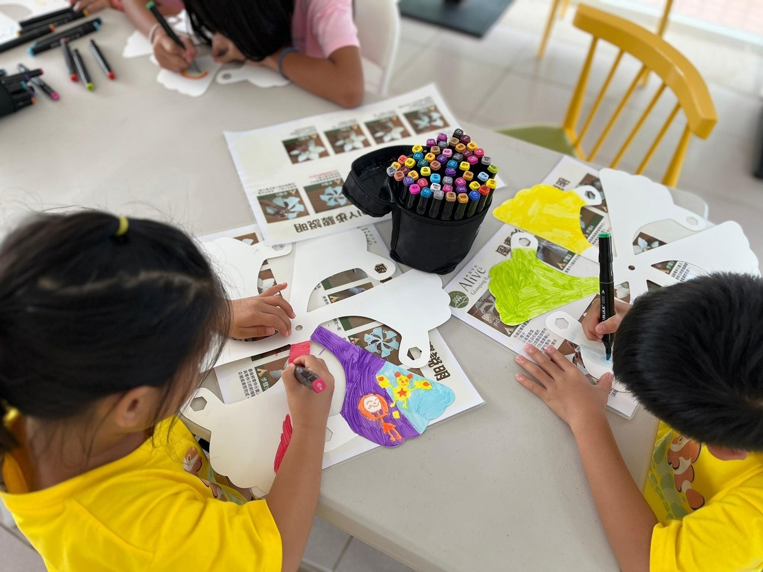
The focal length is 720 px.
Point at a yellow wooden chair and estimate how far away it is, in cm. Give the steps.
Location: (651, 62)
Edge pixels: (498, 129), (701, 79)
Apparent span = √((701 - 498)² + (129 - 79)²) = 209 px
Actual span ≈ 37.2 cm
Depth = focal length · actual span / apparent span = 720 · 37.2 / 209 = 128.2 cm
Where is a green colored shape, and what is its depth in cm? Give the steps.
Location: (533, 287)
Edge pixels: (488, 287), (598, 287)
Apparent span = 598 - 488 = 110 px
Actual span ≈ 15.4 cm
Depth = focal length · actual span / apparent span = 720 · 15.4 / 110 = 100.8 cm
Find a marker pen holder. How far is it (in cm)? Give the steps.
Location: (408, 223)
Edge pixels: (352, 167), (459, 262)
Apparent span = √((459 - 352)² + (262 - 167)²) = 143 px
Actual span ≈ 19.7 cm
Depth = focal length · actual span / apparent span = 720 · 19.7 / 143 = 99.2 cm
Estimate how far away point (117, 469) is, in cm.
78.4
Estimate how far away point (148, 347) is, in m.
0.713
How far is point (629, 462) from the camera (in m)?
0.867
